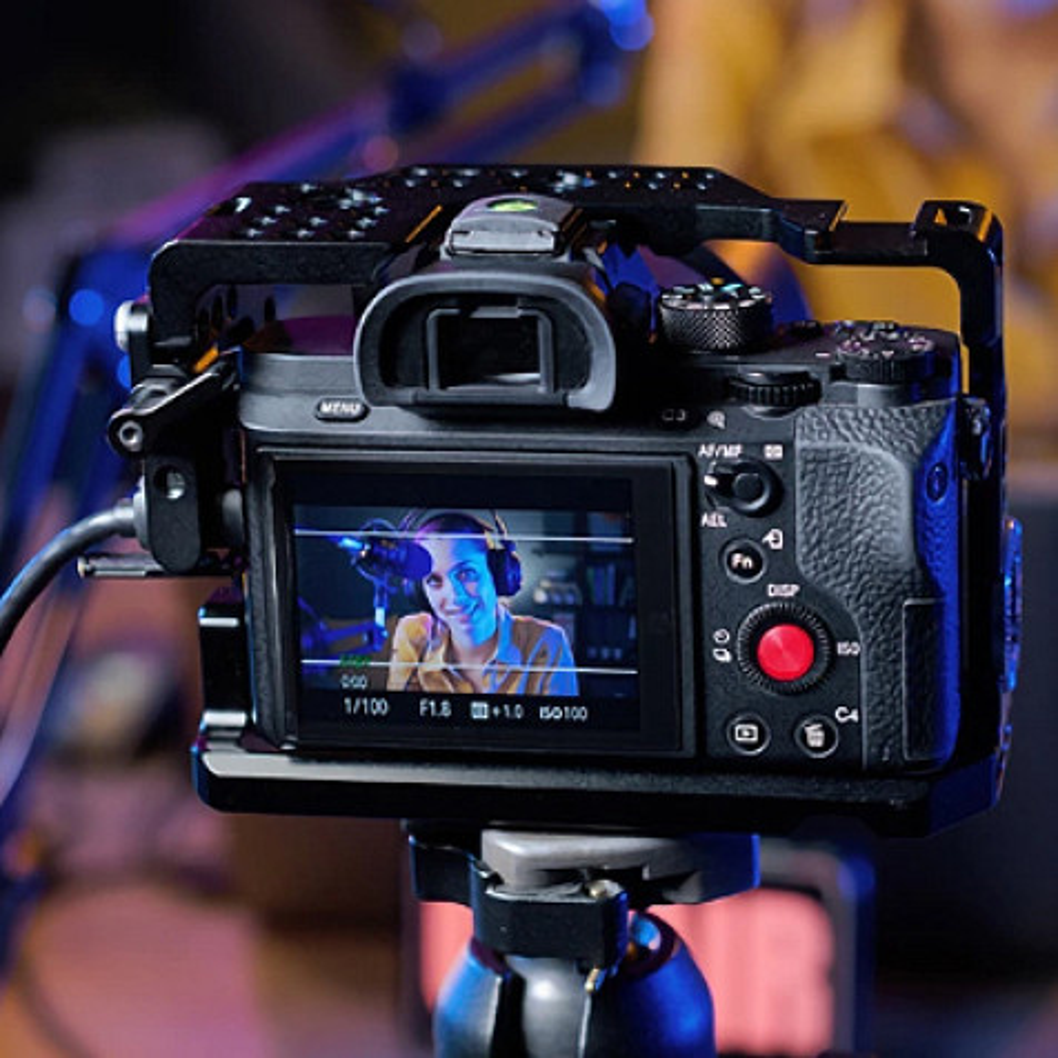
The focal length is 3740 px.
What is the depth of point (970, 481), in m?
0.66
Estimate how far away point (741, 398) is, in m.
0.65
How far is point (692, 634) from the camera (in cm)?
65.8
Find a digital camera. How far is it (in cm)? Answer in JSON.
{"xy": [579, 507], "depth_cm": 65.4}
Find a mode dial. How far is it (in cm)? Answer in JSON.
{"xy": [714, 316], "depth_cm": 65.7}
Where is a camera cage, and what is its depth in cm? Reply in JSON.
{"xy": [650, 221], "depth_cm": 68.1}
